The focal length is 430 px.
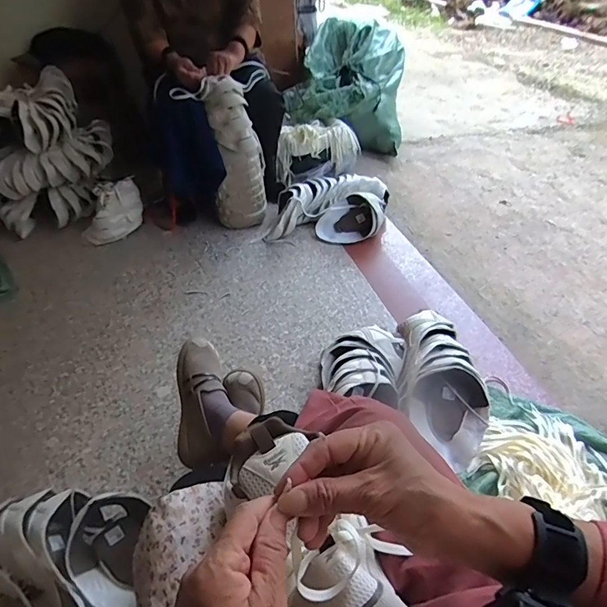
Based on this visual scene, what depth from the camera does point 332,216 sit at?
1.482 m

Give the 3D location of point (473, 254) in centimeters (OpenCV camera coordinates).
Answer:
(58.2, -16.6, 147.9)

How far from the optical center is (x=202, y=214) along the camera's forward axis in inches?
61.69

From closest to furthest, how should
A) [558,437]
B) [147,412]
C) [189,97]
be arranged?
[558,437], [147,412], [189,97]

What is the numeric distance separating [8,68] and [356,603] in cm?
223.2

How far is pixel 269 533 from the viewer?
11.00 inches

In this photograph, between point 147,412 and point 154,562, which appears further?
point 147,412

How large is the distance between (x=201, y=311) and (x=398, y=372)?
1.980 ft

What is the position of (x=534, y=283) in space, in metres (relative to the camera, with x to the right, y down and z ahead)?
(0.743, -0.066, 1.388)

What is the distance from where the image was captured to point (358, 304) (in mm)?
1248

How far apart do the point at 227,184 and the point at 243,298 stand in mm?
415

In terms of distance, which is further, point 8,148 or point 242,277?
point 8,148

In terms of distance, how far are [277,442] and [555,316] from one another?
117.7 cm

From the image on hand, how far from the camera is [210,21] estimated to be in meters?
1.528

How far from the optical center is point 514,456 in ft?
2.836

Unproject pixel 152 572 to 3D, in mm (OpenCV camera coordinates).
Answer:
(-143, 254, 407)

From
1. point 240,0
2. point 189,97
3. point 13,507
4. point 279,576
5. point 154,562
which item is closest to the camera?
point 279,576

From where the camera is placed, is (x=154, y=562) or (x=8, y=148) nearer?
(x=154, y=562)

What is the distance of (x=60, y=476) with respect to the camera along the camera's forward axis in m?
0.899

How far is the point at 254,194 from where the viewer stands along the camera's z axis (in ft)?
4.872

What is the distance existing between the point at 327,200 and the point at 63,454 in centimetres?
109.0

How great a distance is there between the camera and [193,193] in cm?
150.1

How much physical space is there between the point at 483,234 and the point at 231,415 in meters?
1.273
